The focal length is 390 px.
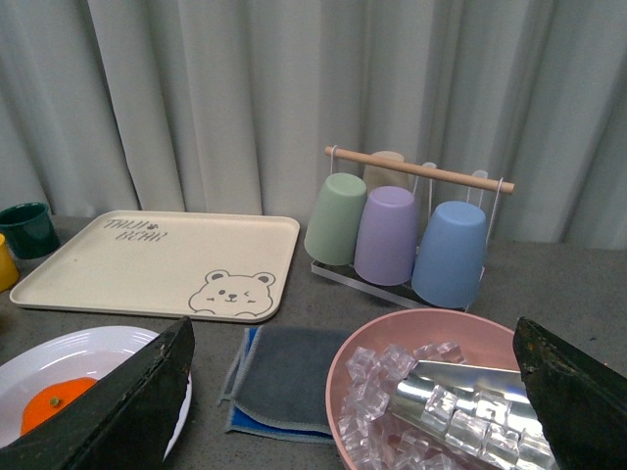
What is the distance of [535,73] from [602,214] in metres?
0.266

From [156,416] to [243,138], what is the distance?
0.596 m

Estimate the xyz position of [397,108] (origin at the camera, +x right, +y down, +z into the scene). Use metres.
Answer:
(0.128, -0.202, 0.597)

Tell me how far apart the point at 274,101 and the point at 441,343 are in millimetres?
431

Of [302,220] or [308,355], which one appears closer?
[308,355]

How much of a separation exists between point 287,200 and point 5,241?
43.5cm

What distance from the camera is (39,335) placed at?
49.2 centimetres

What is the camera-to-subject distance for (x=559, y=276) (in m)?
0.587

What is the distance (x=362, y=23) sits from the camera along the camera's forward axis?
54.9 centimetres

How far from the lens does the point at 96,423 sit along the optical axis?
64 millimetres

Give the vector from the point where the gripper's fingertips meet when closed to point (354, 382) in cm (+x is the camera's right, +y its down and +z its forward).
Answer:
(2.7, 10.1, 23.8)

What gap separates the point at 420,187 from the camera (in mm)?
545

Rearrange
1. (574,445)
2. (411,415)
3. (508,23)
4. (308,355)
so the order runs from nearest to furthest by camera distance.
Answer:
1. (574,445)
2. (411,415)
3. (308,355)
4. (508,23)

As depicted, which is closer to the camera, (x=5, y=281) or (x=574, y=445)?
(x=574, y=445)

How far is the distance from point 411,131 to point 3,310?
64.1 centimetres

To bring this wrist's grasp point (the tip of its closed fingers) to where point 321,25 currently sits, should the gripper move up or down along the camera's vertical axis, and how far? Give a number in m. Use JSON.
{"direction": "up", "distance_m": 0.313}

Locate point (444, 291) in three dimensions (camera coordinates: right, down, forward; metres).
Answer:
(0.148, 0.058, 0.441)

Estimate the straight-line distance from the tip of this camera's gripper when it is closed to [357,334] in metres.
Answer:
0.259

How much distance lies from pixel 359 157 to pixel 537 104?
308mm

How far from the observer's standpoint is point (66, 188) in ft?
2.448

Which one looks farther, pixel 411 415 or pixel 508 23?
pixel 508 23

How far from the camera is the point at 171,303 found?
0.537 metres

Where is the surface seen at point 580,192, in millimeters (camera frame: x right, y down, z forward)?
(450, -80, 653)

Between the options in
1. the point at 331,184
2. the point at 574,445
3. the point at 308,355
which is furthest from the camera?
the point at 331,184

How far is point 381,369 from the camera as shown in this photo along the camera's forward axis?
0.345 metres

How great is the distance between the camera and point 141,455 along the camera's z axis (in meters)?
0.075

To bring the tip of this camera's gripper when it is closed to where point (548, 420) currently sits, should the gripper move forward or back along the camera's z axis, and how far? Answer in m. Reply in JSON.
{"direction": "back", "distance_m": 0.025}
